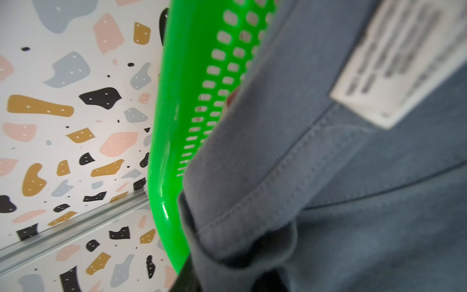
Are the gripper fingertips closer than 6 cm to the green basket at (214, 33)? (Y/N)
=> N
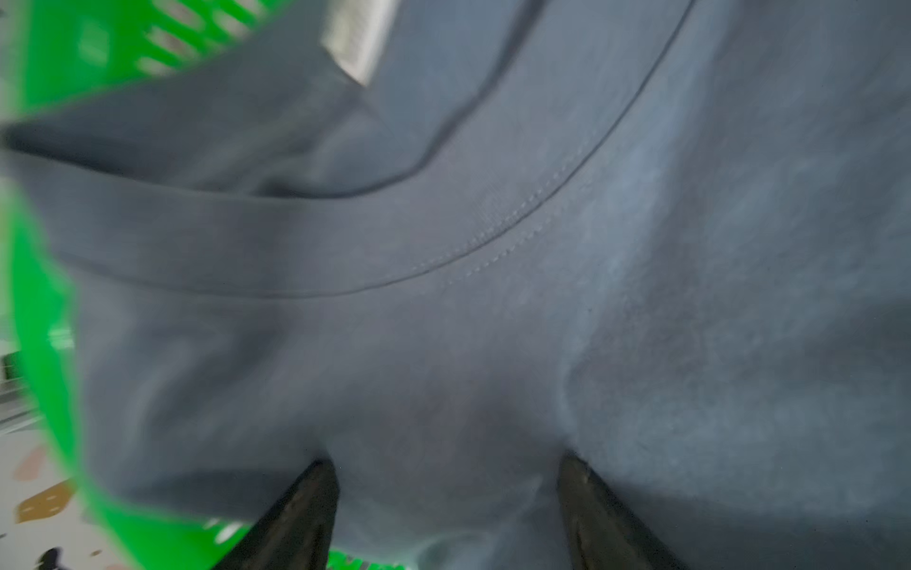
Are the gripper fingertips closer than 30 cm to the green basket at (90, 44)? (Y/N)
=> Y
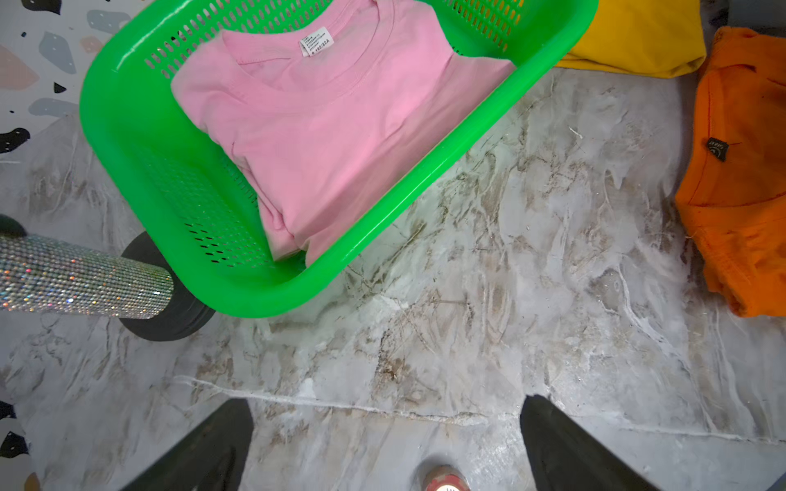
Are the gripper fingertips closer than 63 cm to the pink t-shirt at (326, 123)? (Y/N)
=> Y
